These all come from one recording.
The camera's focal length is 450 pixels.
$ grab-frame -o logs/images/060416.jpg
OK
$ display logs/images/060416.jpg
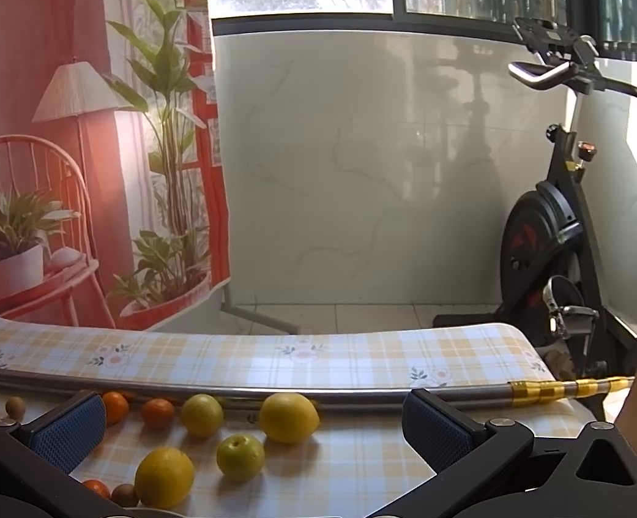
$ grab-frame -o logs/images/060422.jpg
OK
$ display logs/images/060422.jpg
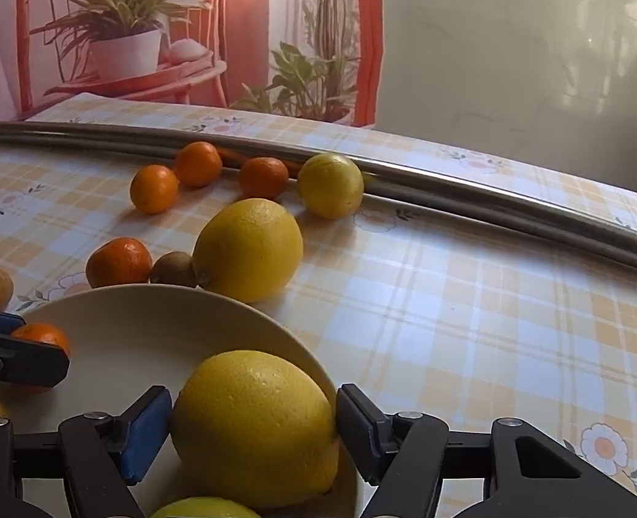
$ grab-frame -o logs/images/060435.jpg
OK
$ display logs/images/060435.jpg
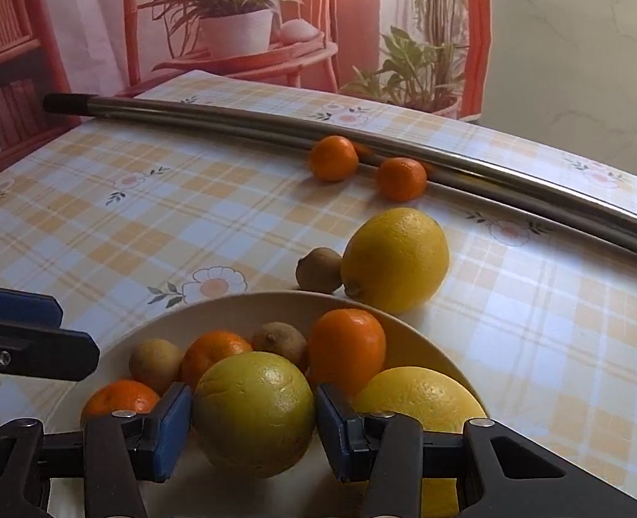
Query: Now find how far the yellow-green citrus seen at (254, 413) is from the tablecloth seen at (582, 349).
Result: Looks like 19.9 centimeters.
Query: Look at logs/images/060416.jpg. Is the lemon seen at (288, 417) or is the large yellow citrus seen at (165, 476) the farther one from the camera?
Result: The lemon is further away.
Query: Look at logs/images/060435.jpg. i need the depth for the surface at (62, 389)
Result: I'd estimate 21.3 centimeters.
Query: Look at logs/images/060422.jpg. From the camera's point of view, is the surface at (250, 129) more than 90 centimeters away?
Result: no
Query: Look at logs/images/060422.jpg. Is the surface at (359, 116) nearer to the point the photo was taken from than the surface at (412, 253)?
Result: no
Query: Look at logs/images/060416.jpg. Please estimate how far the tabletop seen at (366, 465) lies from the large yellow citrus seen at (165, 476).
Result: Looks like 20.1 centimeters.
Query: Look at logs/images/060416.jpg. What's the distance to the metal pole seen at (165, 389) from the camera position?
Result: Its depth is about 49.8 centimeters.
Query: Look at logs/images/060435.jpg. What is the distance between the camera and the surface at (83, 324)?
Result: I'd say 25.1 centimeters.
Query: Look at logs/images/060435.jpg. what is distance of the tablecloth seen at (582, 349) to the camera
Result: Somewhere near 22.8 centimeters.
